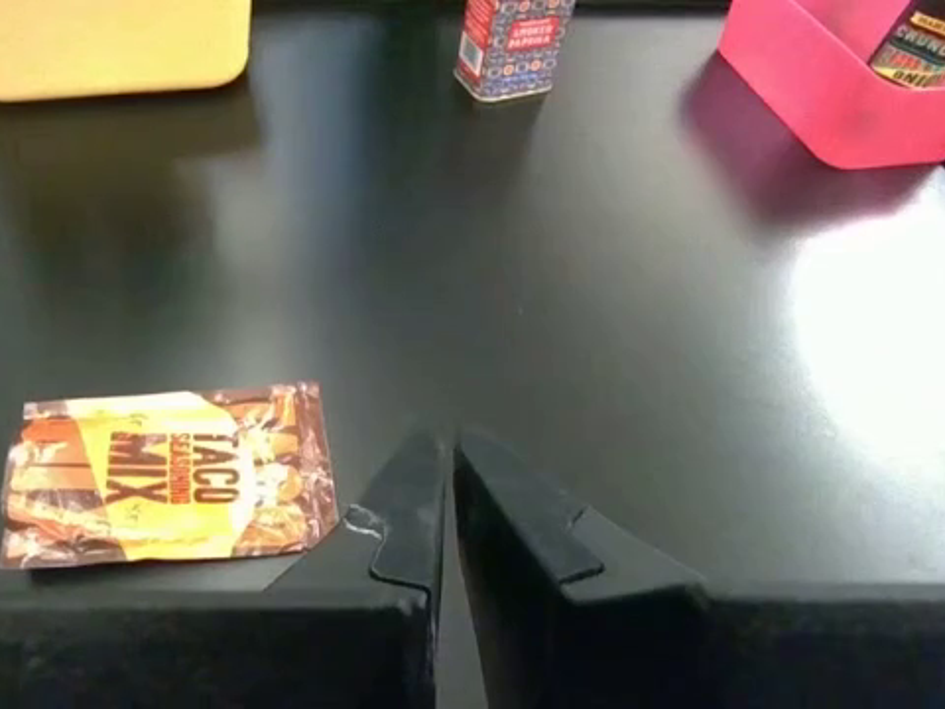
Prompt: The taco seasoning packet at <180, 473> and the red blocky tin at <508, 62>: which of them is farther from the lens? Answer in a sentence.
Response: The red blocky tin is the more distant one.

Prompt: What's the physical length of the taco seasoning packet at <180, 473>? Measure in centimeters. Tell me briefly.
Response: Estimated 12.4cm.

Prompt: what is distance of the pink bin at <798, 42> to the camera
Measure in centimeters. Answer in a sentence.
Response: The camera is 44.9cm from the pink bin at <798, 42>.

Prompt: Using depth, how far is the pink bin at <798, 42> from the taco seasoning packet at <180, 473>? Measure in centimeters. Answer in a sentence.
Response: I'd say 49.5cm.

